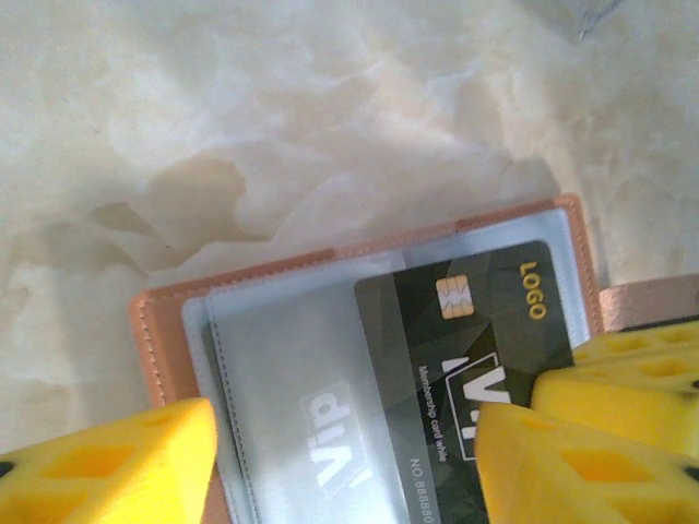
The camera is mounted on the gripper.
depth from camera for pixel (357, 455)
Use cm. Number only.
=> 12.4
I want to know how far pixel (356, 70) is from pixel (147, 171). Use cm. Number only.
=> 7.1
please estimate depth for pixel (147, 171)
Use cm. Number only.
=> 11.4
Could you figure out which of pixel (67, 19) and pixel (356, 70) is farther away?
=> pixel (356, 70)
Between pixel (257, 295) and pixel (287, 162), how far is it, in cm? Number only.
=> 4.1
